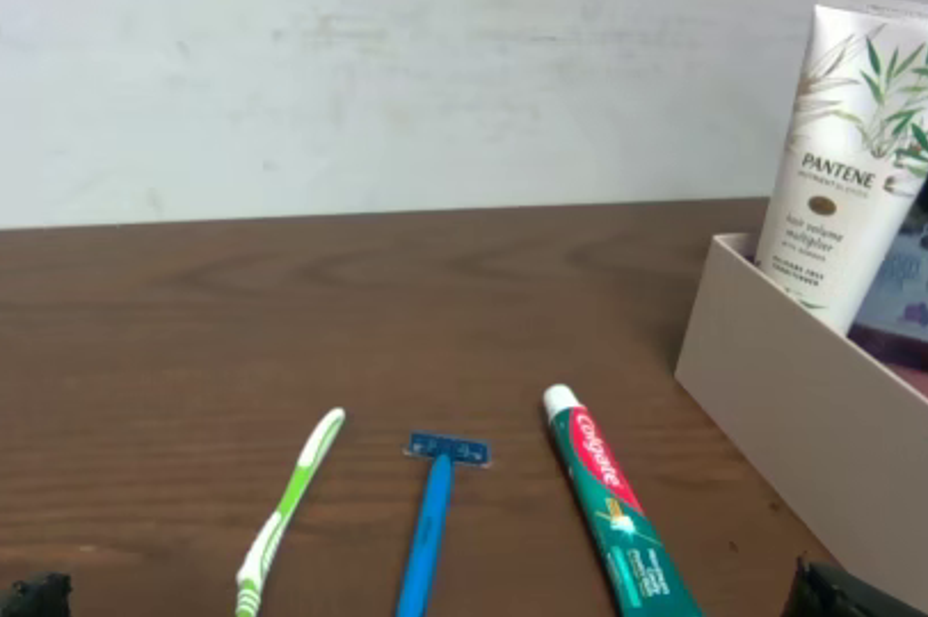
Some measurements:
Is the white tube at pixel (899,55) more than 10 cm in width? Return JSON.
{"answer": false}
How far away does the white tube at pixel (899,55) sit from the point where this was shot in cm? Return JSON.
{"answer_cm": 29.2}
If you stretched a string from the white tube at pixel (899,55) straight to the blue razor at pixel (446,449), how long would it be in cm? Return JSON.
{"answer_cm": 25.4}
